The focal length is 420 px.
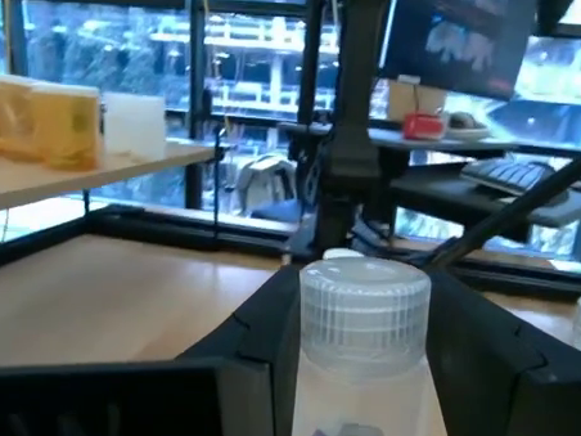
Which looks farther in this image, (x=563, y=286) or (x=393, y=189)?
(x=393, y=189)

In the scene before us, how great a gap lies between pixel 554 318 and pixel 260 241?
1.279 ft

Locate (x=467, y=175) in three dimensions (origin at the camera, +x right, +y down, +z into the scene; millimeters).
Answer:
(376, -90, 852)

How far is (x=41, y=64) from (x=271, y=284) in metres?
4.144

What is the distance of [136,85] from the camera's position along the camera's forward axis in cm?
342.5

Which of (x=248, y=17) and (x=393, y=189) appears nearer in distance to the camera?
(x=393, y=189)

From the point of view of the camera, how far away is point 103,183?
1.199 feet

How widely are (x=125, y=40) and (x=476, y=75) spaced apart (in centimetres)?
308.4

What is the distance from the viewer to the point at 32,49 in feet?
11.447

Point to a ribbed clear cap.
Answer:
(363, 295)

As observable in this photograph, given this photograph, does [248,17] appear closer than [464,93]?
No

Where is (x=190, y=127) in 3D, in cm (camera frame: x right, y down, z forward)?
(-79.8, -72.9, 345.7)

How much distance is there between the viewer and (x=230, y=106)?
11.021ft

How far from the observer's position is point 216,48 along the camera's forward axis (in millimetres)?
3283

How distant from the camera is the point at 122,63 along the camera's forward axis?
11.177 ft

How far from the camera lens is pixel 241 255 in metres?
0.597

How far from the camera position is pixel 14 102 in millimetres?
356

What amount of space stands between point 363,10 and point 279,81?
2883 mm
